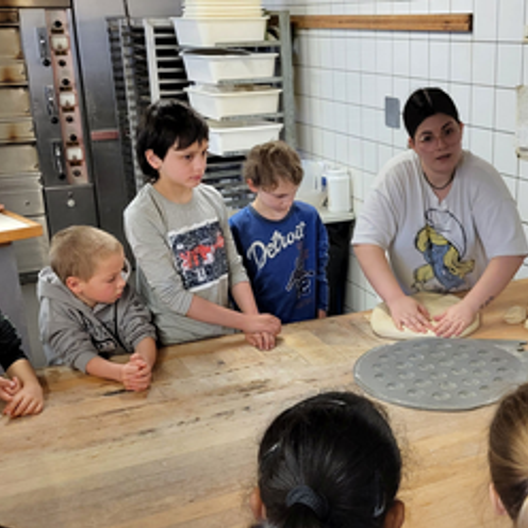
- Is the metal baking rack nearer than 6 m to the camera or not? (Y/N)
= Y.
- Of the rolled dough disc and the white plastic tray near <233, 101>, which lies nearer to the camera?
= rolled dough disc
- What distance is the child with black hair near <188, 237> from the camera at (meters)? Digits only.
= 2.85
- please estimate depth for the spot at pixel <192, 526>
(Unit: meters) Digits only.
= 1.97
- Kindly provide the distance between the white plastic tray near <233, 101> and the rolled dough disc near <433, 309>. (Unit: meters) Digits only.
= 1.67
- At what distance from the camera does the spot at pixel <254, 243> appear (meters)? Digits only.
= 3.21
